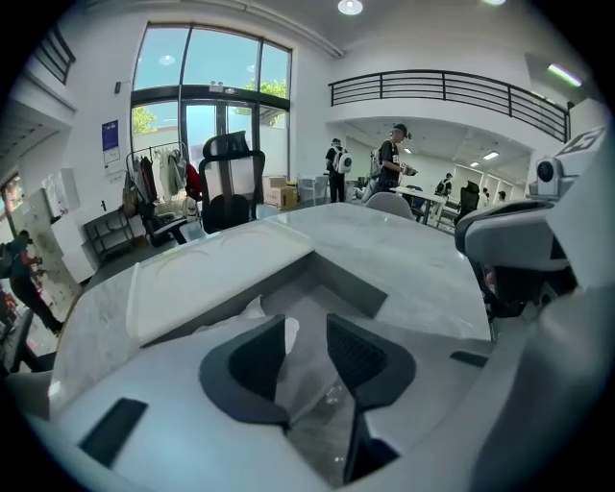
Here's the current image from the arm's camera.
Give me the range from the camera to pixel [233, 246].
~8.4 in
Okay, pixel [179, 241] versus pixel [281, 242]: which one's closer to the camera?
Pixel [281, 242]
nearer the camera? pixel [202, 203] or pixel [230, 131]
Pixel [202, 203]
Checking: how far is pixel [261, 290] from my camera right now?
~7.3 in
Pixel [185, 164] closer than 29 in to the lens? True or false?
False
